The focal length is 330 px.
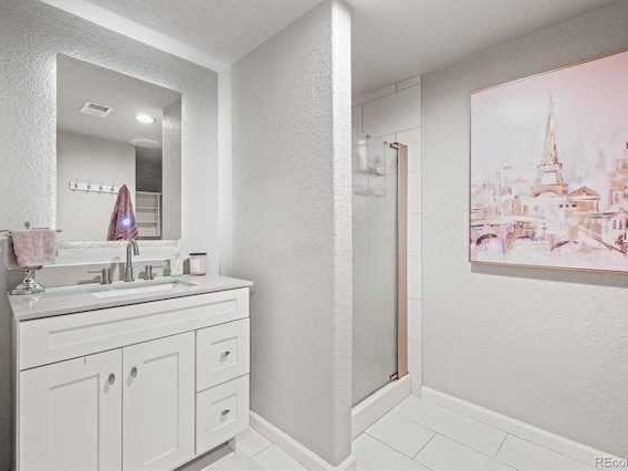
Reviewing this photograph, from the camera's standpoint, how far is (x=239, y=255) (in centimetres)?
209

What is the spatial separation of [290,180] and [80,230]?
1.12 m

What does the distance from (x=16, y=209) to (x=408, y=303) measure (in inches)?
91.9

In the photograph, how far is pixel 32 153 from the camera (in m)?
1.53

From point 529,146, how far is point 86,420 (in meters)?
2.45

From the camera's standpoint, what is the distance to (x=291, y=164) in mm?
1737

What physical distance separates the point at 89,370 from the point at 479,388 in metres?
2.11

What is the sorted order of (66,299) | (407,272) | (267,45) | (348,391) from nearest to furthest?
(66,299) < (348,391) < (267,45) < (407,272)

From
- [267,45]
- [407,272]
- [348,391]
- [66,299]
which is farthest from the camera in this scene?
[407,272]

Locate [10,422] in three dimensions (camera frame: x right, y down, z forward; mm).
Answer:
(-1379, 851, 1473)

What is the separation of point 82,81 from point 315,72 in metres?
1.20

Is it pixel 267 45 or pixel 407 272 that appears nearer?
pixel 267 45

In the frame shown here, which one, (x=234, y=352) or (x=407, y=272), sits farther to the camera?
(x=407, y=272)

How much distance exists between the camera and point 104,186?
177 centimetres

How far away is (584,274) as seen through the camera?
5.55 feet

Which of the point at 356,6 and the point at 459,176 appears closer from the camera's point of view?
the point at 356,6

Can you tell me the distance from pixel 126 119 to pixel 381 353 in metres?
2.12

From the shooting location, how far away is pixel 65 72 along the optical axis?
1.62 meters

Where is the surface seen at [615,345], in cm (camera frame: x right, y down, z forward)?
(147, 54, 161)

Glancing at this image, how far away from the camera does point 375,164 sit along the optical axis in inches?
82.7

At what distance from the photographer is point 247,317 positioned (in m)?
1.77

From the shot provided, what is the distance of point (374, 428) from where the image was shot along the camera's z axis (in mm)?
1960

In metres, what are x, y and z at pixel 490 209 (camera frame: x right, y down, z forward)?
(1.06, -0.16, 1.98)
